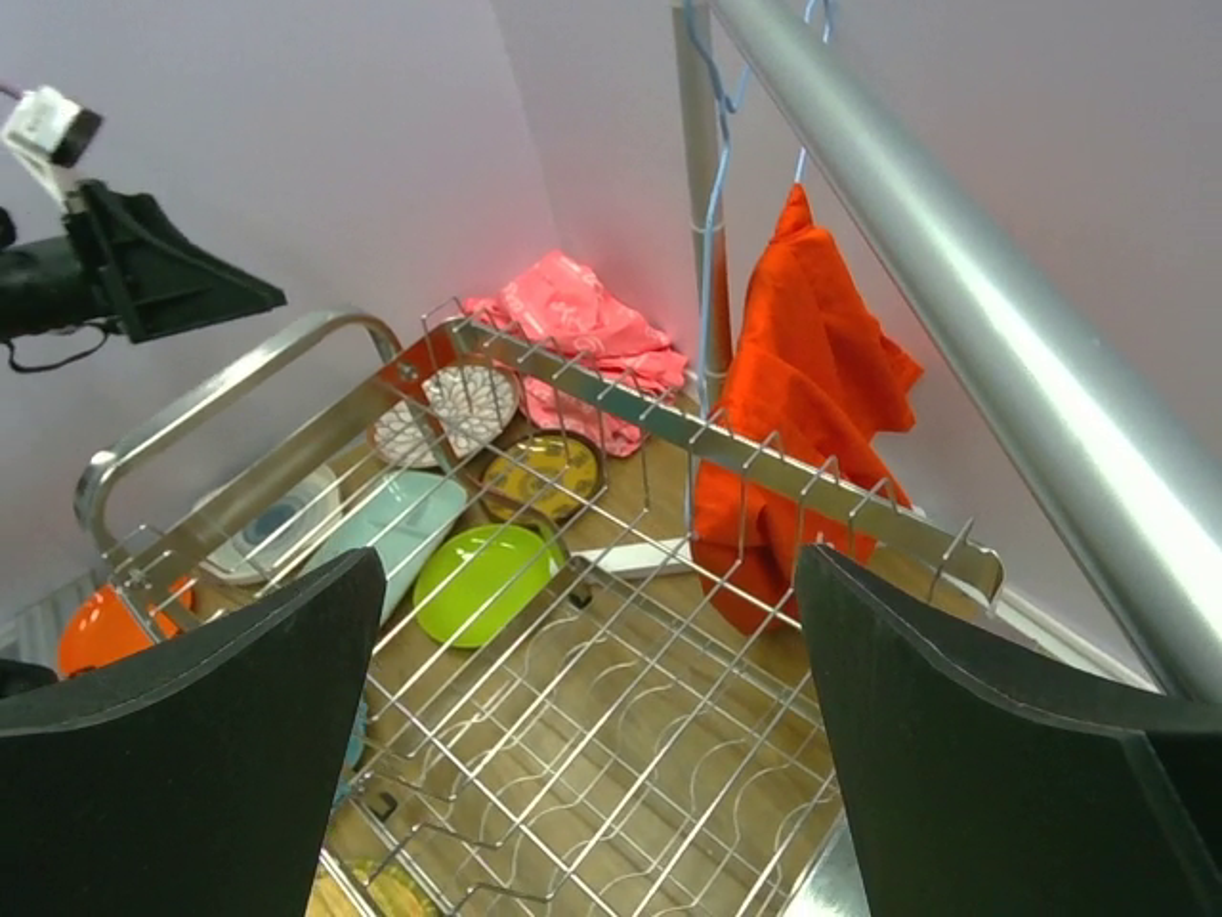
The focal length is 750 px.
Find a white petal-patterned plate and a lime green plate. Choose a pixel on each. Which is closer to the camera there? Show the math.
White petal-patterned plate: pixel (472, 400), depth: about 99.8 cm
Lime green plate: pixel (485, 554), depth: about 81.2 cm
Comparison: 81.2 < 99.8
Closer: lime green plate
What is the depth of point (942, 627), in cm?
9.6
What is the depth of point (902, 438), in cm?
70.3
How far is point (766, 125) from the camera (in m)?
0.63
